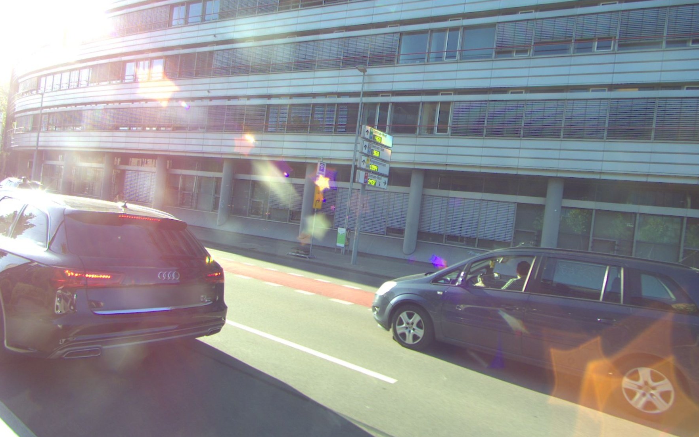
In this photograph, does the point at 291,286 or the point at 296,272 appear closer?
the point at 291,286

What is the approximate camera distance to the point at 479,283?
5.36 meters

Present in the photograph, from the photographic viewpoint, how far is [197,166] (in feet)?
85.9

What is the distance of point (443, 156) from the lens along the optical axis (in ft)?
57.2

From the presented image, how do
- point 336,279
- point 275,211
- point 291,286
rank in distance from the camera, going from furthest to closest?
point 275,211 → point 336,279 → point 291,286

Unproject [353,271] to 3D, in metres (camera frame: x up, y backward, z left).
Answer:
(-1.89, -14.30, -0.14)

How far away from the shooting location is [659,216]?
14859mm

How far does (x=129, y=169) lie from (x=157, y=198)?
15.1 feet

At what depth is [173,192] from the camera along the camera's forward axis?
27234mm

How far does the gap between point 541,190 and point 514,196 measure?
1096 mm

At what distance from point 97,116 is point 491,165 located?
93.0 feet

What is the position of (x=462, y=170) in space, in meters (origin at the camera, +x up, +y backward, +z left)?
(2.03, -17.13, -4.99)

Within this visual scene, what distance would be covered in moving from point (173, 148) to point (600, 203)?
23.9 meters

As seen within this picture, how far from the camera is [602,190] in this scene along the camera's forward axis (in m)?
15.7

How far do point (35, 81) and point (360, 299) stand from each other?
135ft

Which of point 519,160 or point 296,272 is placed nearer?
point 296,272

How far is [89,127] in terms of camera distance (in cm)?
3026

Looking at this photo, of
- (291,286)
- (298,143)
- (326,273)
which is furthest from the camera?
(298,143)

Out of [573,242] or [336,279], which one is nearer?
[336,279]

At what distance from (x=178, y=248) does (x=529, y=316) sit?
3.91 metres

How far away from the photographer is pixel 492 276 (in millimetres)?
6306

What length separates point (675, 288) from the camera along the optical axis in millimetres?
4786

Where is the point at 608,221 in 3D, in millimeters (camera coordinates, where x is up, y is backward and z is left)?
(-126, -15752, -10681)
